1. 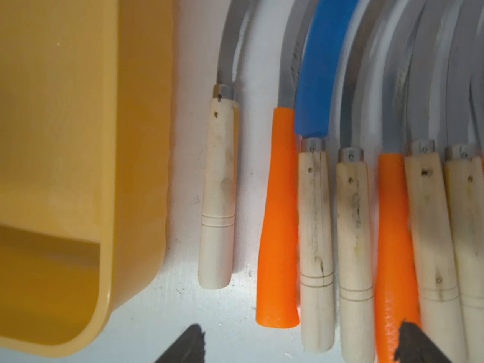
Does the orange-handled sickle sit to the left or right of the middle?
right
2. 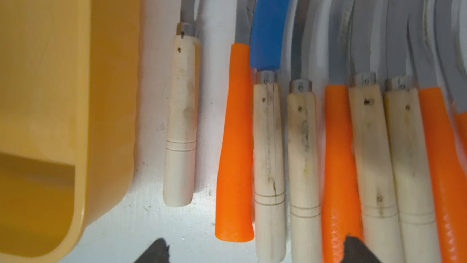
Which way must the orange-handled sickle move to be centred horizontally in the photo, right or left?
left
